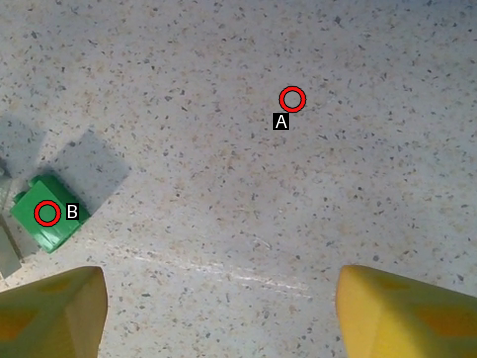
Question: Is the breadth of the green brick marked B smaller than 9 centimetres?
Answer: Yes

